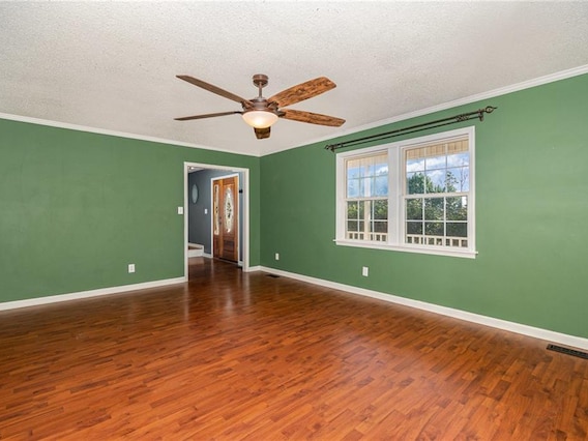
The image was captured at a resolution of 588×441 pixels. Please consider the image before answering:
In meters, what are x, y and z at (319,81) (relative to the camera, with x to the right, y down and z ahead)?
(0.18, -1.00, 2.22)

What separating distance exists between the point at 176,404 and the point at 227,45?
255cm

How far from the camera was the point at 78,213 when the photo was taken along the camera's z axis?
175 inches

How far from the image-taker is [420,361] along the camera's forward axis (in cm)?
258

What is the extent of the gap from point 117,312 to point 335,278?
10.3 feet

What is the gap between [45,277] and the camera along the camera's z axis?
4.17 meters

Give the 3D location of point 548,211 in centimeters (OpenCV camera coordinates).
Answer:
(245, -8, 303)

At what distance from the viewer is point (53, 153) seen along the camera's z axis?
13.9 ft

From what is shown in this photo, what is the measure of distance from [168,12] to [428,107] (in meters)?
3.07

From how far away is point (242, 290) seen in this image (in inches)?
194

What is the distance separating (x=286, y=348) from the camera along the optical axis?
9.20 ft

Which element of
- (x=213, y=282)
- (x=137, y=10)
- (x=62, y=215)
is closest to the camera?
(x=137, y=10)

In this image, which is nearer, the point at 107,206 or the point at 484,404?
the point at 484,404

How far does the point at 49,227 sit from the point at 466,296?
18.0ft

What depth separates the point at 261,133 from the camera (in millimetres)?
3115

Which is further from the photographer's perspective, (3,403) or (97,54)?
(97,54)

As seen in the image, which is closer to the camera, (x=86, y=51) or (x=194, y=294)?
(x=86, y=51)

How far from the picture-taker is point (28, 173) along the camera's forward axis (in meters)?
4.05

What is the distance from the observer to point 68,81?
2.93 meters

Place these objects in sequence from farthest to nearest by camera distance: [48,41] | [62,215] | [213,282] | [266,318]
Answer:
[213,282] > [62,215] > [266,318] > [48,41]

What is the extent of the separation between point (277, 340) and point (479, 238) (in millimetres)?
2473

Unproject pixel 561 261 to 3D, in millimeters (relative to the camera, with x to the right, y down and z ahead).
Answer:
(2522, 387, 2966)

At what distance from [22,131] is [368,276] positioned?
5124 mm
